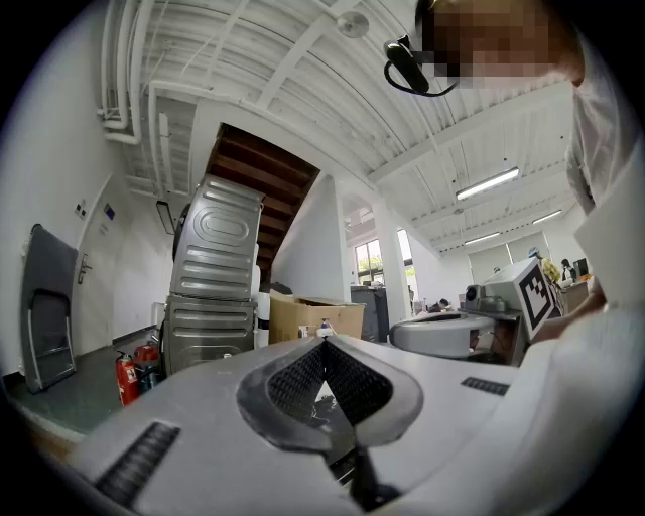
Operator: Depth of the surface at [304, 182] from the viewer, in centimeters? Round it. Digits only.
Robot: 198
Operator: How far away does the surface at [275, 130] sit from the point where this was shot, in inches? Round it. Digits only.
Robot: 47
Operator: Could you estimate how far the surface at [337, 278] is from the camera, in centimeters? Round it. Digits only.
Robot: 149
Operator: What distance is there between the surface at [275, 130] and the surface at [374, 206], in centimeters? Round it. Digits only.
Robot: 176
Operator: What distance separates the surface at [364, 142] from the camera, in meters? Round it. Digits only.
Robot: 1.62
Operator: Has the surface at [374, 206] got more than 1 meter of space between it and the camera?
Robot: Yes.
